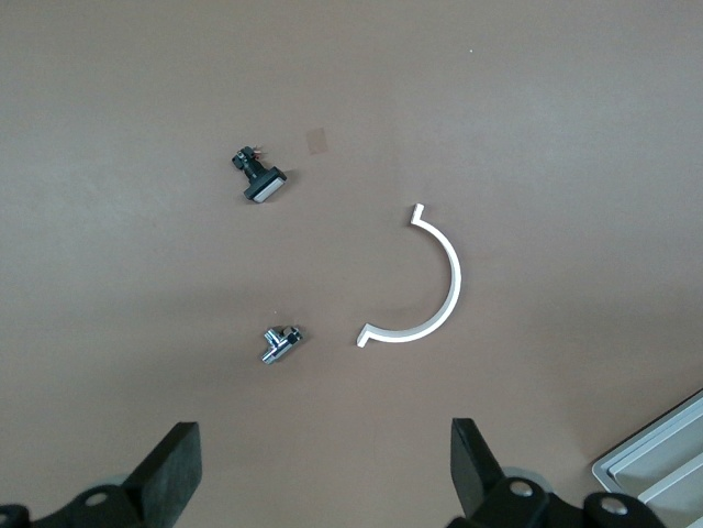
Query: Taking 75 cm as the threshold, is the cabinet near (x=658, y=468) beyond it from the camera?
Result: No
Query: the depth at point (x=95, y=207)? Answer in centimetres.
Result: Around 54.2 cm
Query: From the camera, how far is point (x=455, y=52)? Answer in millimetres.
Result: Around 507 mm
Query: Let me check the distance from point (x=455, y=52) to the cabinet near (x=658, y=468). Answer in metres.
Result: Around 0.584 m
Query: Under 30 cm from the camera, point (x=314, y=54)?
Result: No
